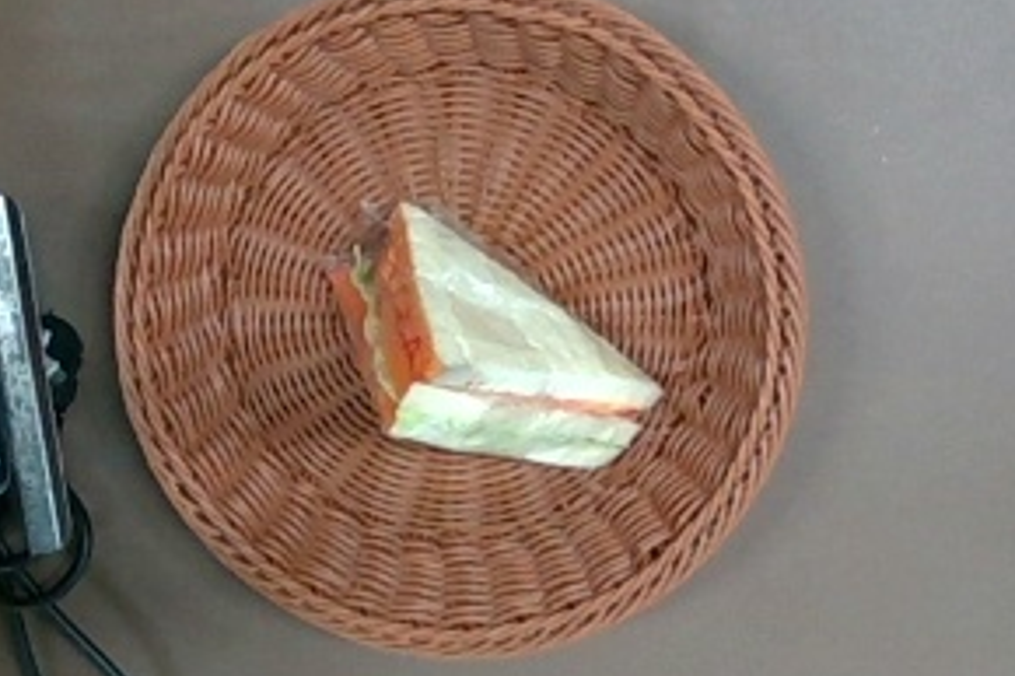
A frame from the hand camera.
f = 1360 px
Please estimate the real-world length of the sandwich, taking its longest visible dimension. 14.3 cm
From where the camera stands, is the basket or the sandwich closer? The sandwich
